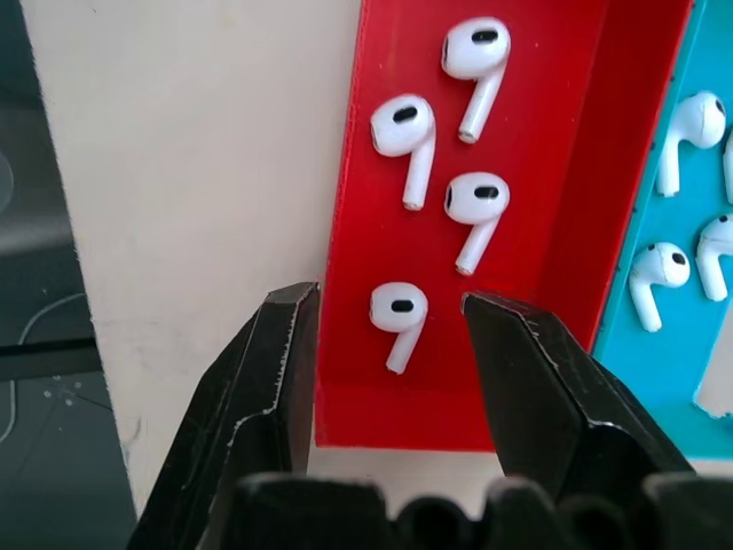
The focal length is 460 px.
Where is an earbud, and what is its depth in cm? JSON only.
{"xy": [477, 46], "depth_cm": 11.6}
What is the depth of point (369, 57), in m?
0.124
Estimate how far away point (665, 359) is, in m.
0.164
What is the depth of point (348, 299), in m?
0.142
